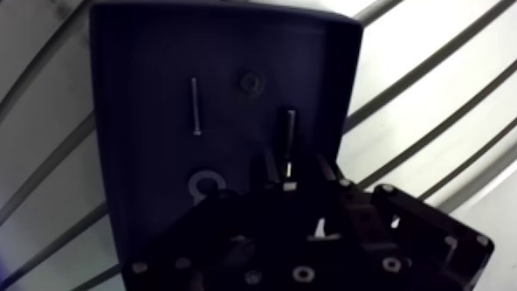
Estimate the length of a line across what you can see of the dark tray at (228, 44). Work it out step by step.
Physical size ≈ 12.7 cm
Edges: (98, 132), (342, 127)
Size in pixels = √((342 − 98)² + (132 − 127)²) = 244 px
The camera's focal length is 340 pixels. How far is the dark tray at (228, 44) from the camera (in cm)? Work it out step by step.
Distance from the camera = focal length × physical size ÷ size in pixels = 340 × 12.7 ÷ 244 = 17.7 cm
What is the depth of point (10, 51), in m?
0.168
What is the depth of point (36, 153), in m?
0.199
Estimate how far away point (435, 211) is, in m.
0.113
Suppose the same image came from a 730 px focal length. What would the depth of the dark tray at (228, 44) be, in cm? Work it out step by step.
Distance from the camera = focal length × physical size ÷ size in pixels = 730 × 12.7 ÷ 244 = 38.0 cm
